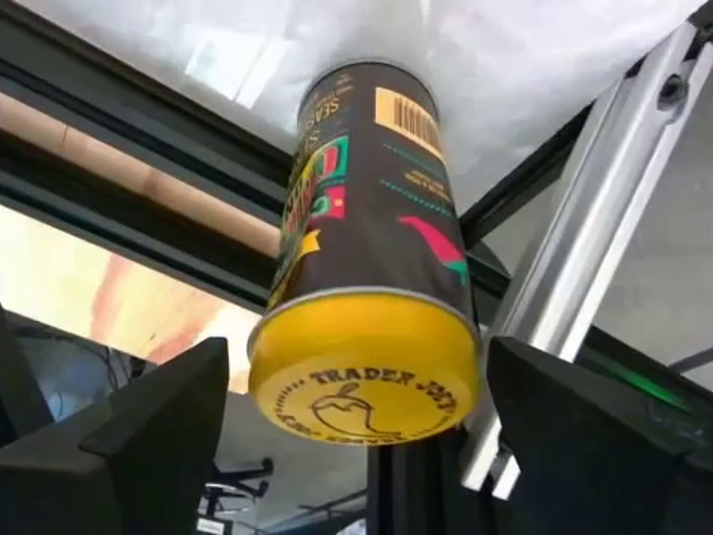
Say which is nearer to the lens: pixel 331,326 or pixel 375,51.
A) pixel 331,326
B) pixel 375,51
A

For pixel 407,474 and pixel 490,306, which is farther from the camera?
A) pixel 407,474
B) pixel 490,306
B

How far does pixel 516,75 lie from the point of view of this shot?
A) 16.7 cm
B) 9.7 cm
A

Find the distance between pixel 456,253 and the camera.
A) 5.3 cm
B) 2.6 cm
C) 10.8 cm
C

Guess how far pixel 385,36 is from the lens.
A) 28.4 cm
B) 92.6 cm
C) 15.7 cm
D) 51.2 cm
C

